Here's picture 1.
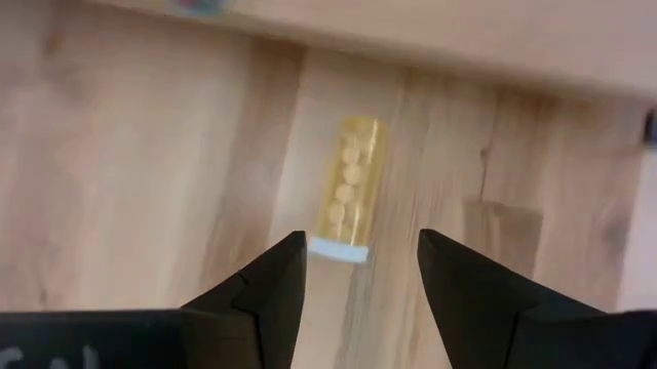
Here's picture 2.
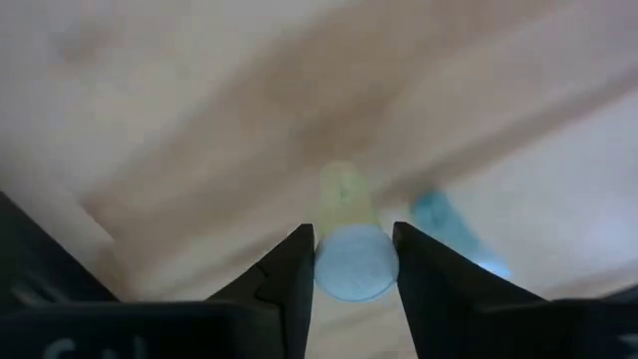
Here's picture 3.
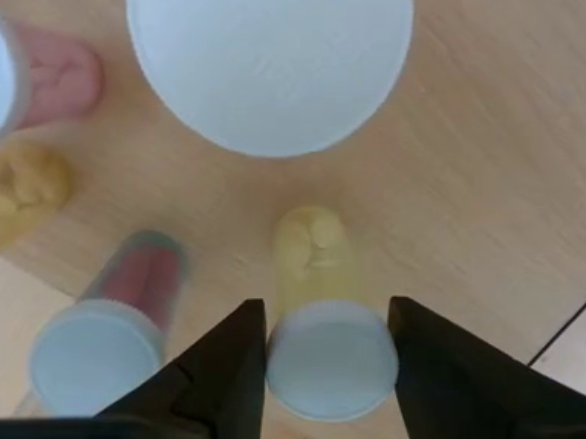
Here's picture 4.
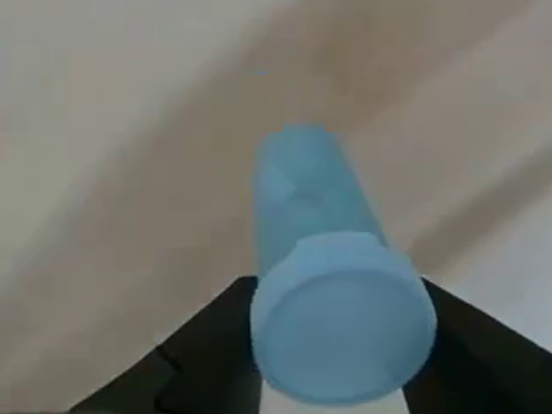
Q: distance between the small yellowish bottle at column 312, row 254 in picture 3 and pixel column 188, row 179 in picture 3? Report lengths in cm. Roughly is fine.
5 centimetres.
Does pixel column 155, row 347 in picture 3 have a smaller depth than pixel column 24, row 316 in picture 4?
Yes.
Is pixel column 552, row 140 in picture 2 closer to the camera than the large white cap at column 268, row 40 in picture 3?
No.
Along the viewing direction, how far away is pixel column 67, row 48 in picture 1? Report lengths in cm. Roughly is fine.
16 centimetres.
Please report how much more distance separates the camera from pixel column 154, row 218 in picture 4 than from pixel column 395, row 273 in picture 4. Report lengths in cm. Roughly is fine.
11 centimetres.
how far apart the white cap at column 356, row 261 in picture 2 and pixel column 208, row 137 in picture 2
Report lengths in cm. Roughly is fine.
11 centimetres.
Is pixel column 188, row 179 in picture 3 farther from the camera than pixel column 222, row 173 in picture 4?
No.
